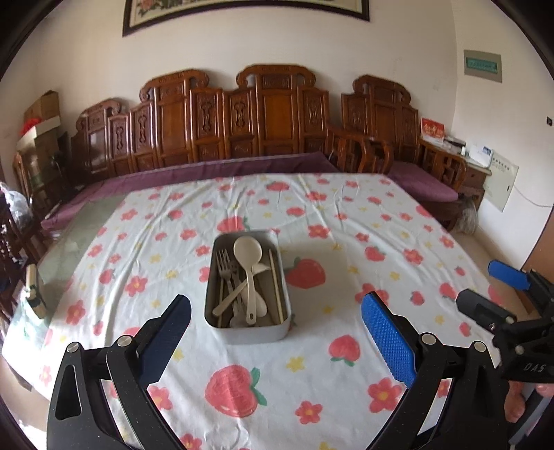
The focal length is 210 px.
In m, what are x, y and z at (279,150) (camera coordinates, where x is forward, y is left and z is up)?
(1.317, -0.018, 0.558)

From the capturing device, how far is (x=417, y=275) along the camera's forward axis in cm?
38.3

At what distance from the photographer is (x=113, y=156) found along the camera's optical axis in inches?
46.06

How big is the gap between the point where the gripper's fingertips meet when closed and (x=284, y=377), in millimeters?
197

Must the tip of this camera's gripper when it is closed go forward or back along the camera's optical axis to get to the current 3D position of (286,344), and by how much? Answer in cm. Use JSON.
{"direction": "forward", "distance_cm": 15.7}

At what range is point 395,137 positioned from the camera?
1315 mm

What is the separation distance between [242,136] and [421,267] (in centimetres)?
123.8

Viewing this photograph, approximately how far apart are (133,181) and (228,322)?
48.87 inches

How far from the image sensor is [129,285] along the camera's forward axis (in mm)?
360

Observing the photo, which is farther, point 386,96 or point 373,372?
point 386,96

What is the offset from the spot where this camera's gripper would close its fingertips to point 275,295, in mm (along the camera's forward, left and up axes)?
(228, 2, -68)

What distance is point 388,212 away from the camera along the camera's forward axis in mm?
580

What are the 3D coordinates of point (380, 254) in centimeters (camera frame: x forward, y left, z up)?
(43.8, -23.2, -4.2)

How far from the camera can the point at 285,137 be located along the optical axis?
1283 mm

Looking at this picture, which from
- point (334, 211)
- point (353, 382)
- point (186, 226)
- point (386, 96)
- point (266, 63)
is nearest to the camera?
point (353, 382)

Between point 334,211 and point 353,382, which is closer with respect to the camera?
point 353,382

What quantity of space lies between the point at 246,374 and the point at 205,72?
156.3 cm

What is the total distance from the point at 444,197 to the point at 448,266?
2.710 feet

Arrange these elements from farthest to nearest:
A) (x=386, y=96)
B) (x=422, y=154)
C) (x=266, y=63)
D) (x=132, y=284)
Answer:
1. (x=422, y=154)
2. (x=386, y=96)
3. (x=266, y=63)
4. (x=132, y=284)

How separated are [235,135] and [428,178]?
1294 millimetres

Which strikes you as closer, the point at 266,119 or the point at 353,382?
the point at 353,382

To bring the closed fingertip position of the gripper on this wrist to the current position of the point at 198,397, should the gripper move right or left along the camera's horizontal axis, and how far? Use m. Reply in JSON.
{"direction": "left", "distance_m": 0.106}

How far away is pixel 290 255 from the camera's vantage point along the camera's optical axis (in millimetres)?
439

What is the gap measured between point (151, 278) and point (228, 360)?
0.787 feet

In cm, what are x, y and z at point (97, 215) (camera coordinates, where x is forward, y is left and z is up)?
(59.1, 67.8, 7.8)

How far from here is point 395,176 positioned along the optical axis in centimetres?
102.7

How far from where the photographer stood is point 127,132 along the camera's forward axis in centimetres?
112.0
